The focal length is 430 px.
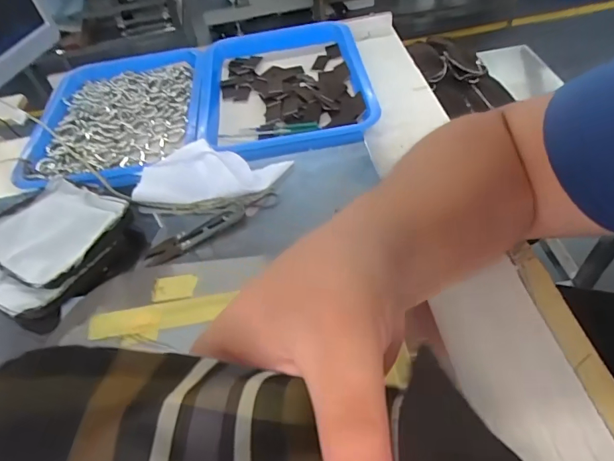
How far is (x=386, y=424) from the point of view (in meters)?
0.141

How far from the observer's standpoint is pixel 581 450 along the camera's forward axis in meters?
0.290

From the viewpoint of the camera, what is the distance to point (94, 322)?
371 millimetres

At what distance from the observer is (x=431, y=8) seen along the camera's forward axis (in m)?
2.186

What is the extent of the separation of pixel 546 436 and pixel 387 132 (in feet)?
1.171

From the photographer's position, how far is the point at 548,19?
2067 mm

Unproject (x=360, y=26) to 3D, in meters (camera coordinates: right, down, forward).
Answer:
(0.085, -0.323, 0.681)

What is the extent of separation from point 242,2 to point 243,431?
108.69 inches

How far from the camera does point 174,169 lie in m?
0.469

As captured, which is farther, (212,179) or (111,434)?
(212,179)

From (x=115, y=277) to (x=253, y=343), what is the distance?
11.61 inches

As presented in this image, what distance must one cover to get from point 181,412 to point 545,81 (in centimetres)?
121.3

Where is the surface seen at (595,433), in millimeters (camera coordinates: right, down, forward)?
(197, 138, 297)

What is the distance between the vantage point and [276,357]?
0.163 meters

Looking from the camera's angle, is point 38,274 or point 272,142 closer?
point 38,274

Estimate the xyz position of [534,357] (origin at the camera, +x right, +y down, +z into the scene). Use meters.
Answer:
(0.175, 0.098, 0.334)

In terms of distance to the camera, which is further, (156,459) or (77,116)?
(77,116)

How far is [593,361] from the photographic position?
1.083 feet

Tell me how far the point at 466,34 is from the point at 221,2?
1.301 meters

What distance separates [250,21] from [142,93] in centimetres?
198.5

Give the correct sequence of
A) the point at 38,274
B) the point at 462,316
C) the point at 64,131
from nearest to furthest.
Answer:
the point at 462,316 < the point at 38,274 < the point at 64,131

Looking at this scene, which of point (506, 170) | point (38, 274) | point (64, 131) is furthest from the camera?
point (64, 131)

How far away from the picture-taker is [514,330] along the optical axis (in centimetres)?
34.9
